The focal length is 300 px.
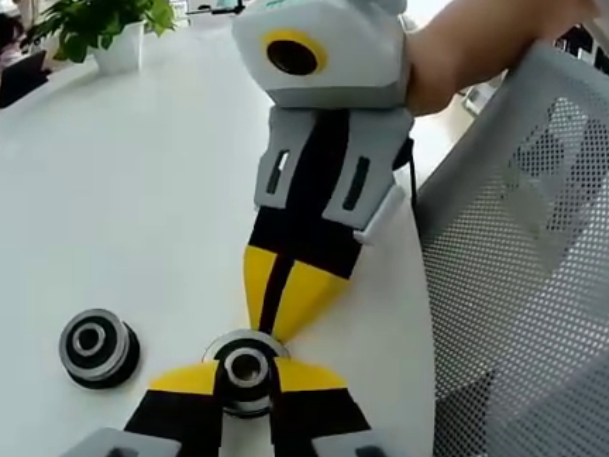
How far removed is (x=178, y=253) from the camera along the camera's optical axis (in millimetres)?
187

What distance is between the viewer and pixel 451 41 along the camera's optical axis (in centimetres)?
16.4

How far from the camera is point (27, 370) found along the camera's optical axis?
0.103 metres

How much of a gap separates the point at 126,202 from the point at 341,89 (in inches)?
7.73

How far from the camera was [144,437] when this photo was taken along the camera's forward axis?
0.160ft

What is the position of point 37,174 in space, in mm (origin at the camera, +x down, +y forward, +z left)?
(-66, 244, 312)

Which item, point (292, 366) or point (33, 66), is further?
point (33, 66)

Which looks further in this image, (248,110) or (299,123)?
(248,110)

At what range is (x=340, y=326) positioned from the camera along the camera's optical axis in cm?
16.2

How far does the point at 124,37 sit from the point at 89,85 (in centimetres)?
14.7

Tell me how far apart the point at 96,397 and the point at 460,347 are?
0.212m

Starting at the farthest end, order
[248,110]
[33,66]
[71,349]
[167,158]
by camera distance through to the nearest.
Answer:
[33,66] > [248,110] > [167,158] > [71,349]

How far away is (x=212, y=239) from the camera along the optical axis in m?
0.199

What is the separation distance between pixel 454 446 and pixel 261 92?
0.478m

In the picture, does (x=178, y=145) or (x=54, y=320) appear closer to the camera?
(x=54, y=320)

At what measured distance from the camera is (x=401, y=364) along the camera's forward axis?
146mm

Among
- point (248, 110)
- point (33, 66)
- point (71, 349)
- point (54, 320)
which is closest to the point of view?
point (71, 349)

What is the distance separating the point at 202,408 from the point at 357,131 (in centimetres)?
13.0

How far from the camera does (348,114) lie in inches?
5.66

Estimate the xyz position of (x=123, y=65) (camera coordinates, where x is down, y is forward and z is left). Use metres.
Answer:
(-0.416, 0.566, 0.438)

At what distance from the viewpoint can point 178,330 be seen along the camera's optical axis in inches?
5.78

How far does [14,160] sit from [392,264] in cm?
49.4

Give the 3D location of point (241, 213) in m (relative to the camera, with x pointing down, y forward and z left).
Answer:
(-0.011, 0.220, 0.047)
